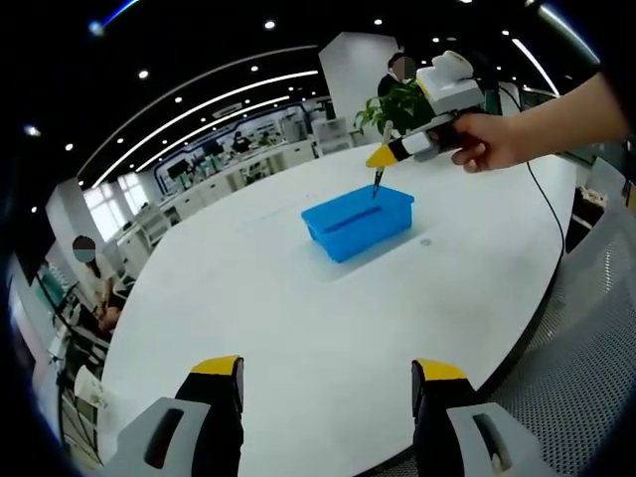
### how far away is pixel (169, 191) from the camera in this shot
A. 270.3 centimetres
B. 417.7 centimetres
B

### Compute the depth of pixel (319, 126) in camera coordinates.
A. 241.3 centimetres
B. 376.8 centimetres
A

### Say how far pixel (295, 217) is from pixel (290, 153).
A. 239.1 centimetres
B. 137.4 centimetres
A

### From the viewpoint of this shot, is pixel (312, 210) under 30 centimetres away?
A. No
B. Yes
A

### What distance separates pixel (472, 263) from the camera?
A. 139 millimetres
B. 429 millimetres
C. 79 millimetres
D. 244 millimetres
D

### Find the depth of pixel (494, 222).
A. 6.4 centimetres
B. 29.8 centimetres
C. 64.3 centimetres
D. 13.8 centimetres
B

